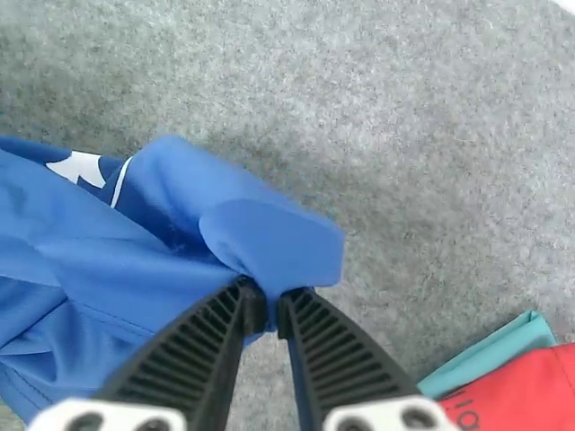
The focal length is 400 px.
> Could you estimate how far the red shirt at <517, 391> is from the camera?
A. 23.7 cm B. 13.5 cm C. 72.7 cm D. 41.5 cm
A
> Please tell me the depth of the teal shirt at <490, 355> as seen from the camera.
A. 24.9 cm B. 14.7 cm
A
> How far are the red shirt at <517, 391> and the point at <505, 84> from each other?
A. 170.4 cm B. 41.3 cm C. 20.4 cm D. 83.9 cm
C
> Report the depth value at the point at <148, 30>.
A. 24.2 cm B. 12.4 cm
A
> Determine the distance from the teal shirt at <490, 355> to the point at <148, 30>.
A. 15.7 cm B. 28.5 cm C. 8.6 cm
B
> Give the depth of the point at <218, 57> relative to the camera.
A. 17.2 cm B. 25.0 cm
B
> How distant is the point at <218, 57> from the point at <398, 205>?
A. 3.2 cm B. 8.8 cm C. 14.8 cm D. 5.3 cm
C
